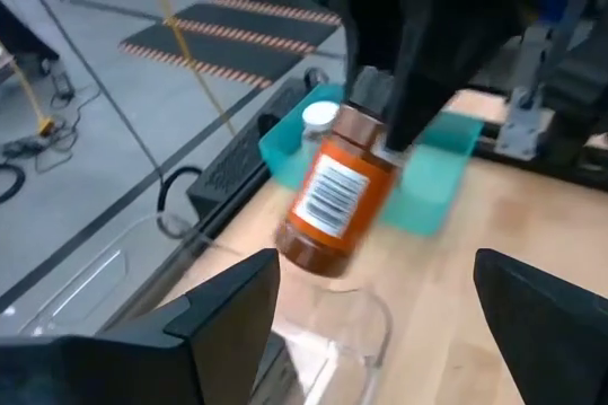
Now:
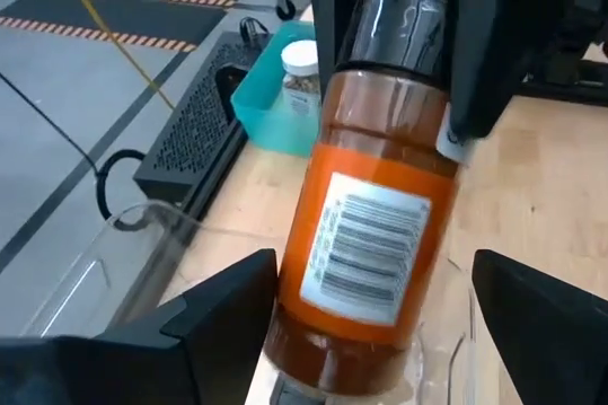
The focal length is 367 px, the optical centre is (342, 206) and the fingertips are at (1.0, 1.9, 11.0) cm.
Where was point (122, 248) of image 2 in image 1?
[147, 244]
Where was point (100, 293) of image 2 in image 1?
[119, 279]
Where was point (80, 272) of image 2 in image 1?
[107, 257]
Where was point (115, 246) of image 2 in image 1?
[141, 242]
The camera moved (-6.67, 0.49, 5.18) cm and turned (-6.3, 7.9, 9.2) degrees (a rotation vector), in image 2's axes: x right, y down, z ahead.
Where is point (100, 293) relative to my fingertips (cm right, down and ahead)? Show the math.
Same point in image 1: (119, 279)
Lens distortion: small
With the camera's turn undone = (119, 279) rotated by (6.3, -7.9, -9.2) degrees = (62, 284)
Parallax in x = 62 - 100 = -38 px
Pixels from centre = 62 - 342 = -280 px
Depth = (focal length * move right - pixels from centre * move ahead) / parallax = (367 * (-6.67) - (-280) * 5.18) / (-38) = (-2447.89 - (-1450.4)) / (-38) = -997.49 / (-38) = 26.2 cm
Right of the camera: about -17.4 cm
Down from the camera: about 6.3 cm
Offset = (right, down, depth) - fingertips = (-17.4, 6.3, 26.2) - (1.0, 1.9, 11.0) = (-18.4, 4.4, 15.2) cm
If I closed now, would that point be between the fingertips? no
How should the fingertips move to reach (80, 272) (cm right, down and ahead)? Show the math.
Same point in image 1: (107, 257)
Lens distortion: small
With the camera's turn undone = (107, 257) rotated by (6.3, -7.9, -9.2) degrees = (42, 264)
Parallax in x = 42 - 80 = -38 px
Pixels from centre = 42 - 342 = -300 px
Depth = (focal length * move right - pixels from centre * move ahead) / parallax = (367 * (-6.67) - (-300) * 5.18) / (-38) = (-2447.89 - (-1554)) / (-38) = -893.89 / (-38) = 23.5 cm
Right of the camera: about -17.0 cm
Down from the camera: about 4.3 cm
Offset = (right, down, depth) - fingertips = (-17.0, 4.3, 23.5) - (1.0, 1.9, 11.0) = (-18.0, 2.4, 12.5) cm
If I closed now, would that point be between the fingertips? no
